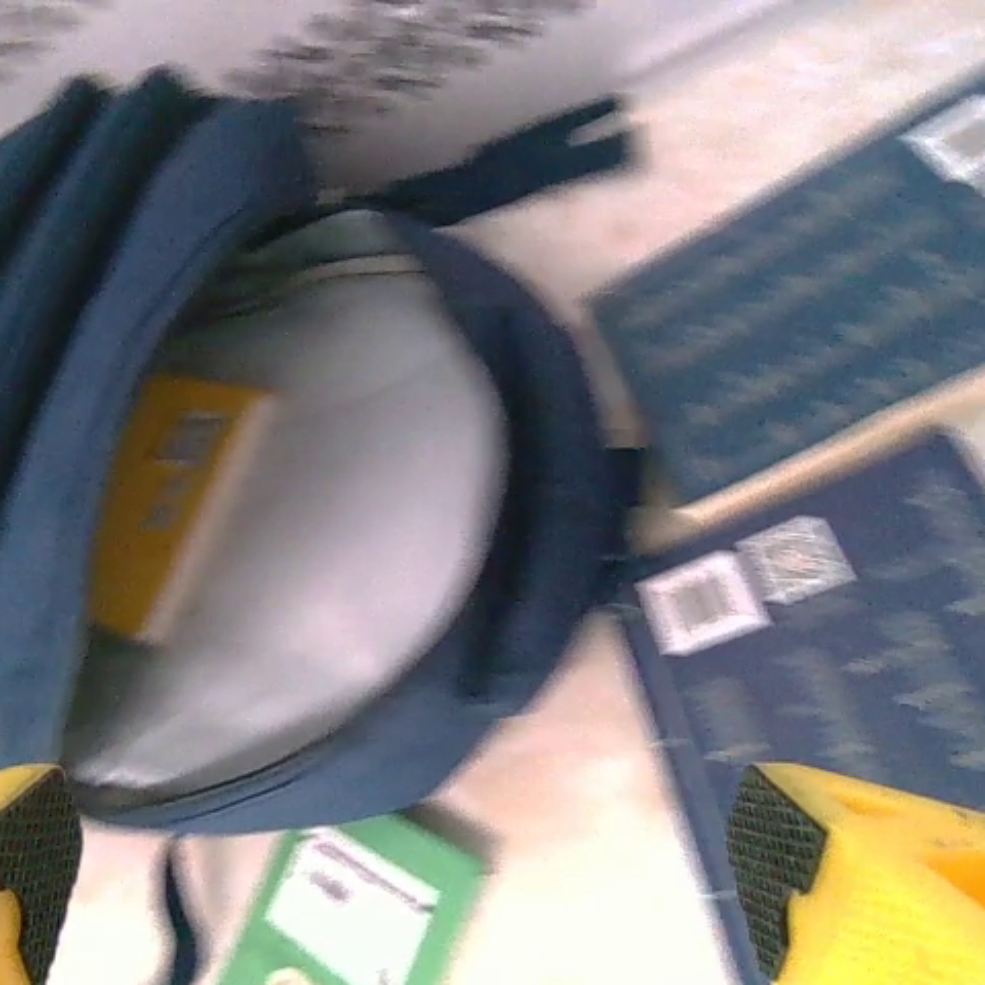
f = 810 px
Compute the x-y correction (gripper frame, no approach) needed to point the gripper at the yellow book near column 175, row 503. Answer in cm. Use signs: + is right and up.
(-11.0, -10.2)
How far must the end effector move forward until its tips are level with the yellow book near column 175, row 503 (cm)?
28.9
